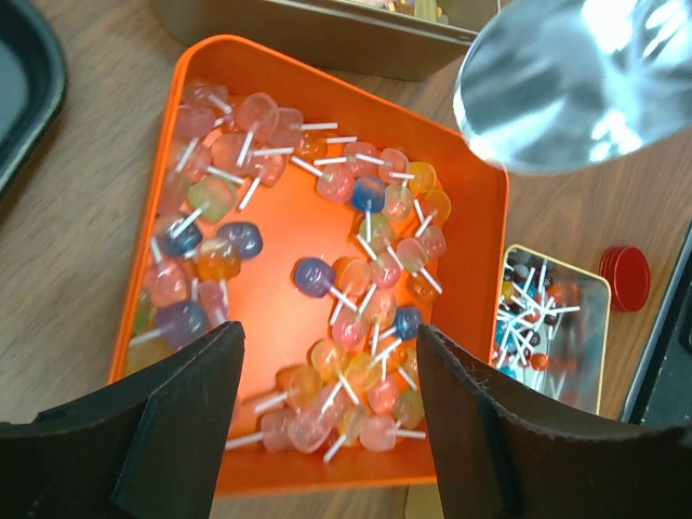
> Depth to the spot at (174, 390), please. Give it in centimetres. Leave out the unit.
8.8
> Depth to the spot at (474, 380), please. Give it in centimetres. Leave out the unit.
9.2
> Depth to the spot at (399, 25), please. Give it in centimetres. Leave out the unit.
21.7
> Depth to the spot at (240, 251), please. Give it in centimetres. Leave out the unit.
21.6
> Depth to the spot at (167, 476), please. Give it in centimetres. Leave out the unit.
8.5
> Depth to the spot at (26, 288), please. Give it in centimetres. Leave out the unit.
18.1
